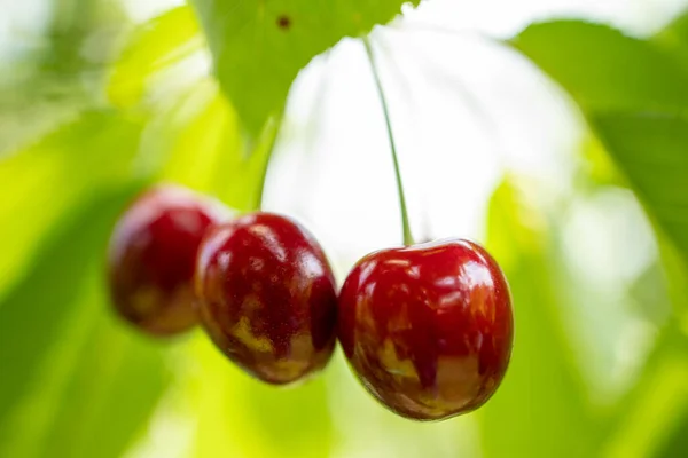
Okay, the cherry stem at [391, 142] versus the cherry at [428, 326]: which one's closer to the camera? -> The cherry
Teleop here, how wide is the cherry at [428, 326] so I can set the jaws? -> 2.3 cm
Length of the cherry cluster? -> 5.6 cm
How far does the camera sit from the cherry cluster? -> 17.2 cm
